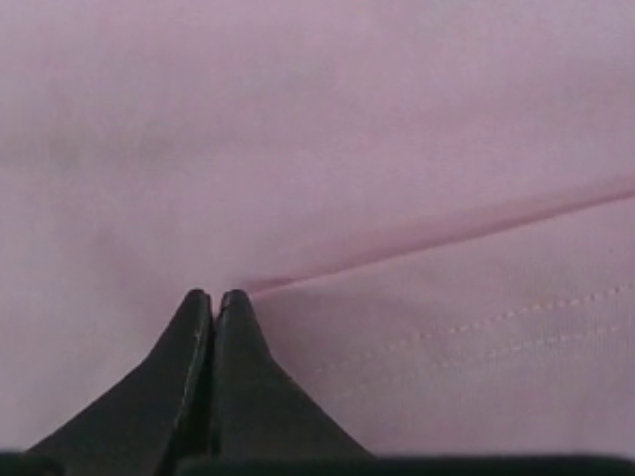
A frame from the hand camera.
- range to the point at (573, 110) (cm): 16
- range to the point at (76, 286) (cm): 17
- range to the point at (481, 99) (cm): 16
